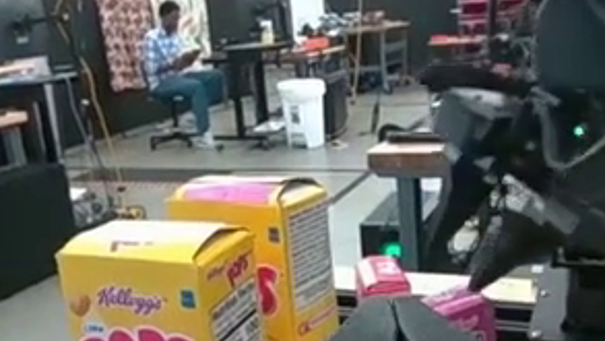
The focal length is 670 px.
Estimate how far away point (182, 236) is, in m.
0.27
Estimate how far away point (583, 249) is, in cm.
66.5
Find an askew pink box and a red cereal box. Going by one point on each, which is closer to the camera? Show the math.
Askew pink box: pixel (463, 304), depth ≈ 55.1 cm
Red cereal box: pixel (380, 277), depth ≈ 61.4 cm
Compare the depths: 55.1 < 61.4
Closer to the camera: askew pink box
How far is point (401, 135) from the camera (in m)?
2.03
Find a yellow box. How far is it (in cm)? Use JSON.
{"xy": [275, 207], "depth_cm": 31.9}
